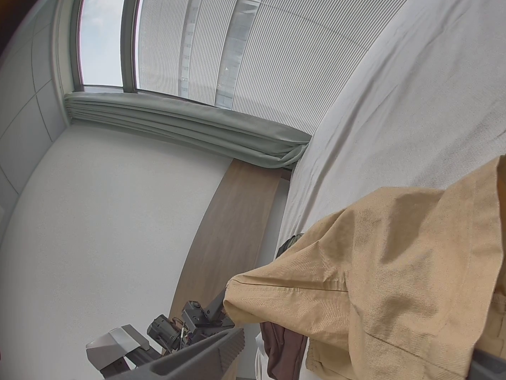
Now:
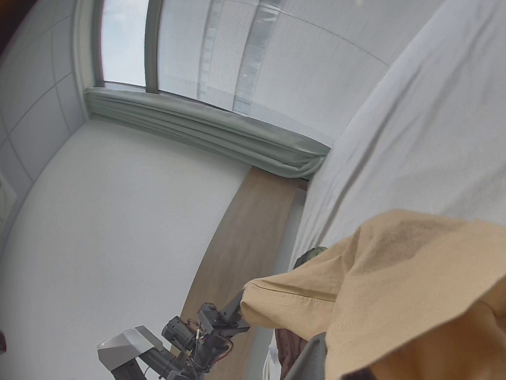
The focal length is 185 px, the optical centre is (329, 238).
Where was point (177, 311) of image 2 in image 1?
[165, 311]
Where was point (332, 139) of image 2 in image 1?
[314, 127]
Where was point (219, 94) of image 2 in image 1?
[201, 90]
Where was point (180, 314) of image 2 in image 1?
[168, 313]
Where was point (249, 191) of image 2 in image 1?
[231, 185]
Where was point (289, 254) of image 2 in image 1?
[274, 245]
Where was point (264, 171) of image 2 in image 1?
[246, 164]
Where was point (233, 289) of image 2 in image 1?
[219, 285]
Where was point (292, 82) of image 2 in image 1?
[270, 71]
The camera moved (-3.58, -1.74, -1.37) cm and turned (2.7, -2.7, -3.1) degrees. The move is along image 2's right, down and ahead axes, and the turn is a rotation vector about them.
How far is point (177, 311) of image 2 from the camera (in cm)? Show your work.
Match in image 1: (165, 311)
Lens distortion: too large to triangulate
Estimated depth: about 75.4 cm
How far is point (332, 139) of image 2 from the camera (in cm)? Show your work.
Match in image 1: (314, 127)
Lens distortion: too large to triangulate
Estimated depth: about 126.2 cm
